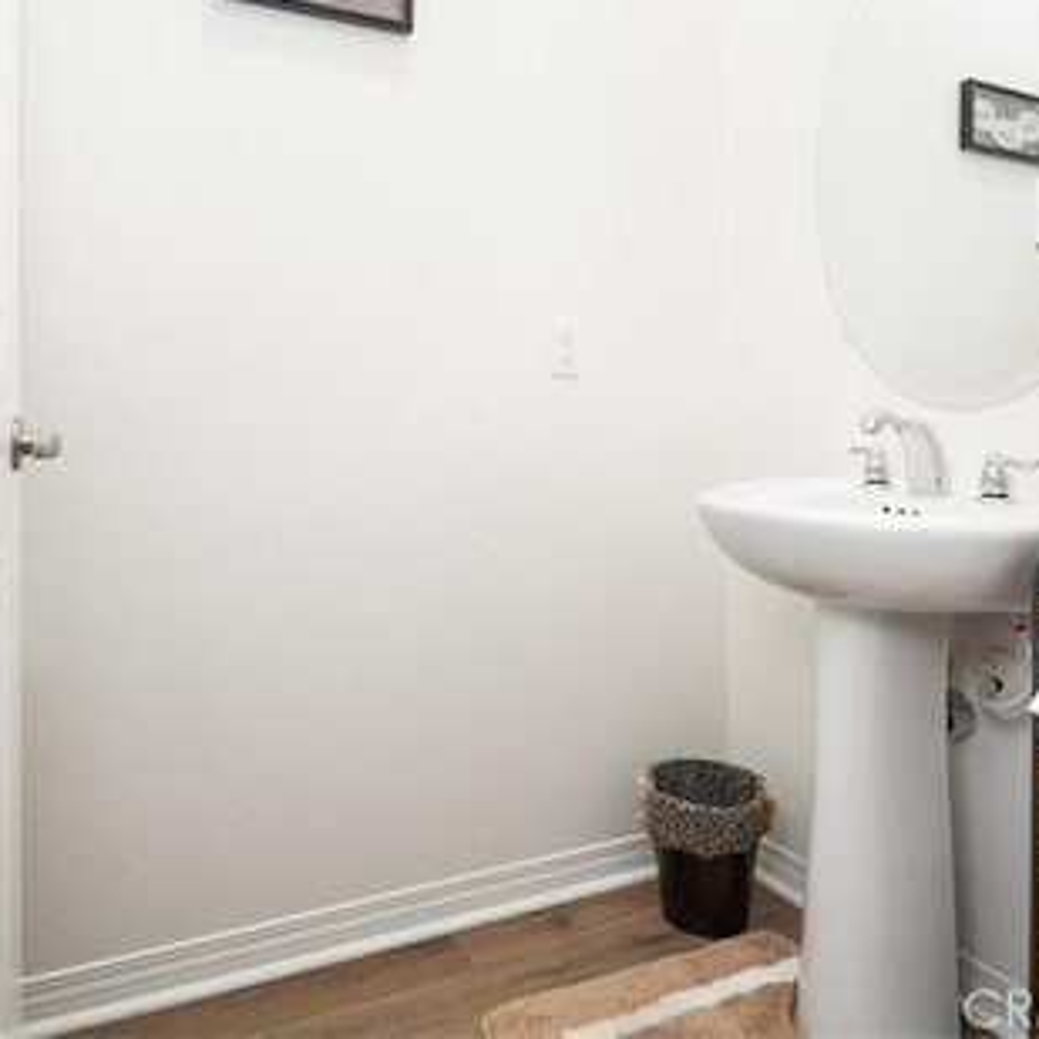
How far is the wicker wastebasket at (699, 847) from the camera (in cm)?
158.1
